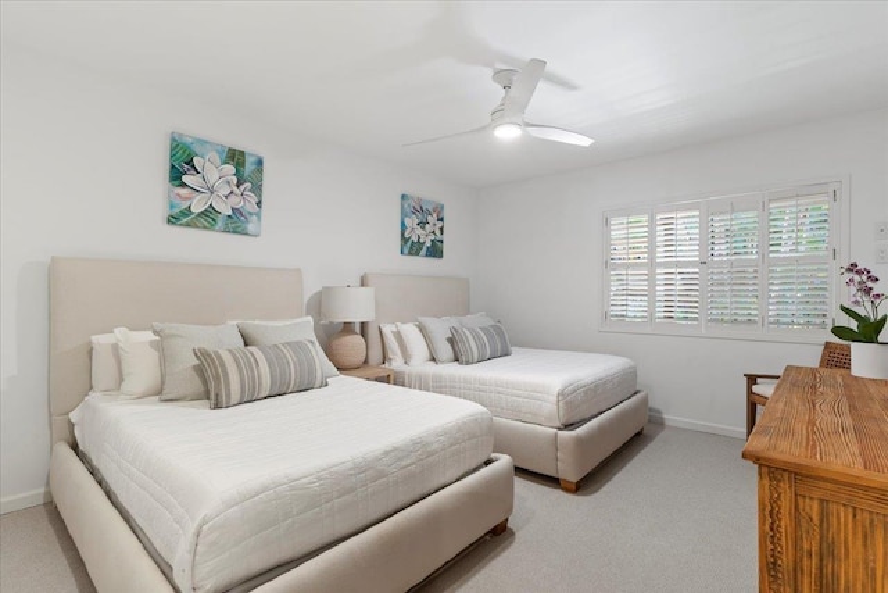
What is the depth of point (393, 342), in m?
3.859
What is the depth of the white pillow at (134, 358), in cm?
232.0
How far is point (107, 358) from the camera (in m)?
2.379
